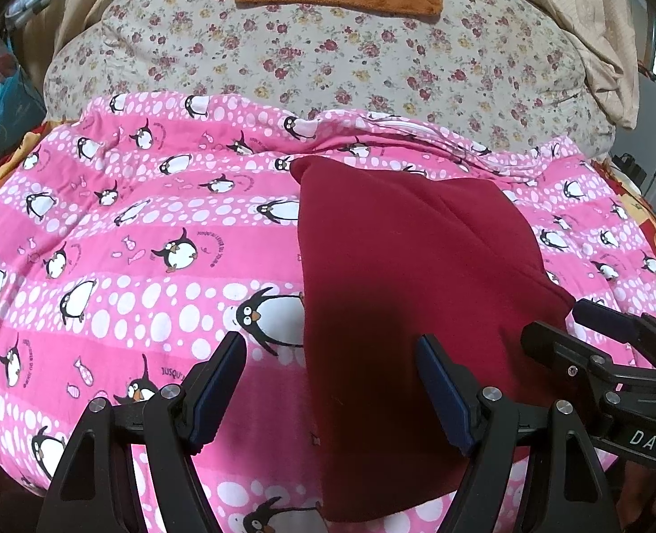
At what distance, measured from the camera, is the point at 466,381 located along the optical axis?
7.7cm

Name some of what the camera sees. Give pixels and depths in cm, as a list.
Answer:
- pink penguin-print quilt [145, 255]: 22.1 cm
- dark red garment [404, 272]: 14.9 cm

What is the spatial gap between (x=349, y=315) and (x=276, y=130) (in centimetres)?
34.9

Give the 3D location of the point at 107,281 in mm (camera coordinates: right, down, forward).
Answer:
(-198, 12, 189)

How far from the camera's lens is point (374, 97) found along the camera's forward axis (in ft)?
1.35

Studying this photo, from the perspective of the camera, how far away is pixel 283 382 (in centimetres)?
15.9

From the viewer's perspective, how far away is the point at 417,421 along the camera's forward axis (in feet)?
0.35

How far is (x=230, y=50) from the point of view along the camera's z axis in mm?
370

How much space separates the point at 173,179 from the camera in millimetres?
332

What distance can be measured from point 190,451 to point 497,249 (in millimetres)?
197

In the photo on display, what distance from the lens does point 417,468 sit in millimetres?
97

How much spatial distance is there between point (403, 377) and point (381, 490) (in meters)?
0.06

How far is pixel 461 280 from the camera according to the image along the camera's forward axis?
148 mm

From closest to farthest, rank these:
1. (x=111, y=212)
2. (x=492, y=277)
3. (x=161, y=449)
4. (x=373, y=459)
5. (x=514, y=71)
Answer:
(x=161, y=449), (x=373, y=459), (x=492, y=277), (x=111, y=212), (x=514, y=71)

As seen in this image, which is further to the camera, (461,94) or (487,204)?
(461,94)

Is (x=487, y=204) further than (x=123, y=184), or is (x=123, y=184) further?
(x=123, y=184)

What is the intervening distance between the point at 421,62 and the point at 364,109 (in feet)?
0.53

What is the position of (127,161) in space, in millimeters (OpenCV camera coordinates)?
(-328, -172, 341)
